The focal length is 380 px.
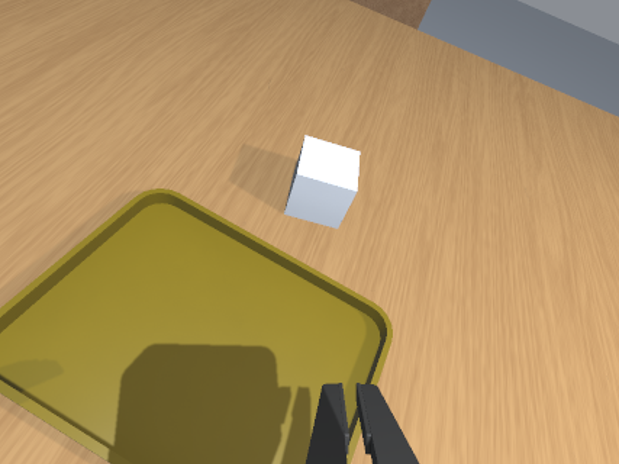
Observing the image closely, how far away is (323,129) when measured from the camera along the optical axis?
0.33 meters

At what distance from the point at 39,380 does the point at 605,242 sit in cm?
42.8

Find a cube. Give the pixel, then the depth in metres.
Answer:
(323, 183), 0.235 metres

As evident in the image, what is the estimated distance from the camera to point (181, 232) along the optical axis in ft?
0.75

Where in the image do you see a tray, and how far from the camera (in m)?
[184,354], 0.187 m

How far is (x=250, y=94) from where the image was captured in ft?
1.10

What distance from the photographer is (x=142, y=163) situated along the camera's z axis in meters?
0.26

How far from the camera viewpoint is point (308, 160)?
0.794 ft

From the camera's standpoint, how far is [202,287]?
0.21 m

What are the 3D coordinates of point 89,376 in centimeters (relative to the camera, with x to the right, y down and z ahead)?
(-10.1, 6.6, 17.1)

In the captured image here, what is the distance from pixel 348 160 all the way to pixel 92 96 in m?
0.20

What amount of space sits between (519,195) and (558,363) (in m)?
0.16

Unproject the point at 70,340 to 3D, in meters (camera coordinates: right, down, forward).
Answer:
(-0.114, 0.051, 0.178)

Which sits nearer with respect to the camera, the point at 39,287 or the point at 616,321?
the point at 39,287

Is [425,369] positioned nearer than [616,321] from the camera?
Yes

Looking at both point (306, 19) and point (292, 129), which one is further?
point (306, 19)

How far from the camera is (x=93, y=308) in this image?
0.622 feet

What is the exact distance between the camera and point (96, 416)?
0.16 metres

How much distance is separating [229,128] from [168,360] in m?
0.19
